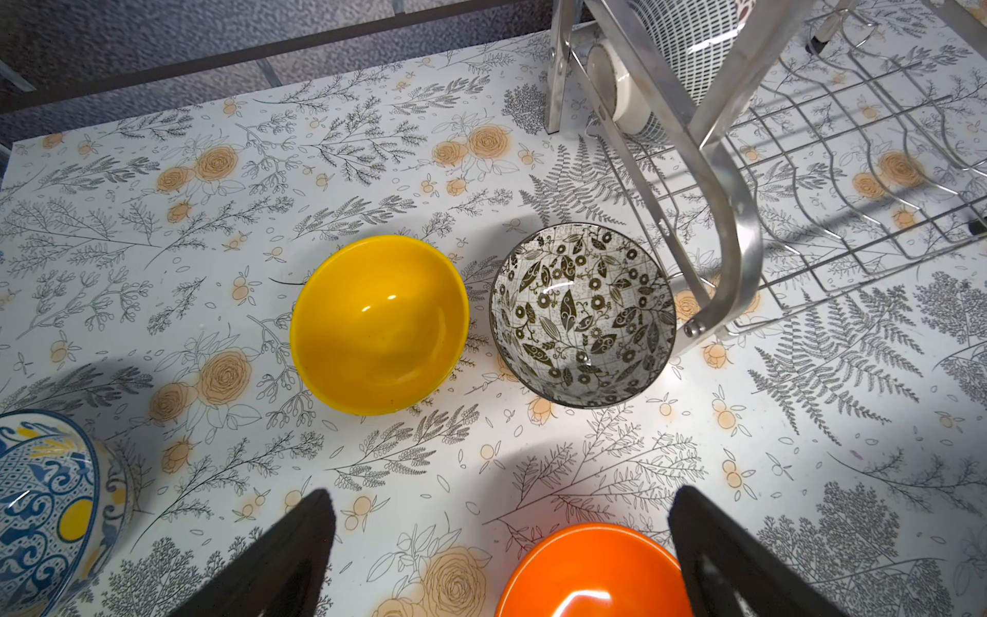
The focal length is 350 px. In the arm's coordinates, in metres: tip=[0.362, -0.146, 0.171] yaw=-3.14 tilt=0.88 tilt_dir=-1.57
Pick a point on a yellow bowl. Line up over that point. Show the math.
Yellow bowl: at (382, 309)
Spot straight below the gripper: (500, 481)
Offset right in the image ≈ -0.089 m
Offset up in the image ≈ 0.110 m
Image right, in the arm's axes = (cos(yaw), sin(yaw)) = (cos(-3.14), sin(-3.14)) = (-1.000, -0.002)
Image up, in the arm's axes = (-sin(yaw), cos(yaw)) = (0.002, -1.000)
Move = offset right × image right + offset up × image up = -0.089 × (-1.000, -0.002) + 0.110 × (0.002, -1.000) = (0.089, -0.110) m
Goal = tip + move = (0.362, -0.146) + (0.089, -0.110) = (0.451, -0.256) m
Distance to move = √(0.089² + (-0.110)²) = 0.141 m
Already lined up (within 0.02 m)? 0.141 ≥ 0.02, so no
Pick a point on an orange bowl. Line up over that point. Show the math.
Orange bowl: at (598, 570)
Spot straight below the gripper: (500, 481)
Offset right in the image ≈ 0.057 m
Offset up in the image ≈ -0.045 m
Image right, in the arm's axes = (cos(yaw), sin(yaw)) = (cos(-3.14), sin(-3.14)) = (-1.000, -0.002)
Image up, in the arm's axes = (-sin(yaw), cos(yaw)) = (0.002, -1.000)
Move = offset right × image right + offset up × image up = 0.057 × (-1.000, -0.002) + (-0.045) × (0.002, -1.000) = (-0.057, 0.045) m
Goal = tip + move = (0.362, -0.146) + (-0.057, 0.045) = (0.305, -0.101) m
Distance to move = √((-0.057)² + 0.045²) = 0.073 m
Already lined up (within 0.02 m)? 0.073 ≥ 0.02, so no
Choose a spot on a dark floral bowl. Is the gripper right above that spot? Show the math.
Dark floral bowl: at (581, 296)
Spot straight below the gripper: (500, 481)
Offset right in the image ≈ 0.063 m
Offset up in the image ≈ 0.122 m
Image right, in the arm's axes = (cos(yaw), sin(yaw)) = (cos(-3.14), sin(-3.14)) = (-1.000, -0.002)
Image up, in the arm's axes = (-sin(yaw), cos(yaw)) = (0.002, -1.000)
Move = offset right × image right + offset up × image up = 0.063 × (-1.000, -0.002) + 0.122 × (0.002, -1.000) = (-0.063, -0.122) m
Goal = tip + move = (0.362, -0.146) + (-0.063, -0.122) = (0.299, -0.268) m
Distance to move = √((-0.063)² + (-0.122)²) = 0.137 m
Lined up (within 0.02 m)? 0.137 ≥ 0.02, so no
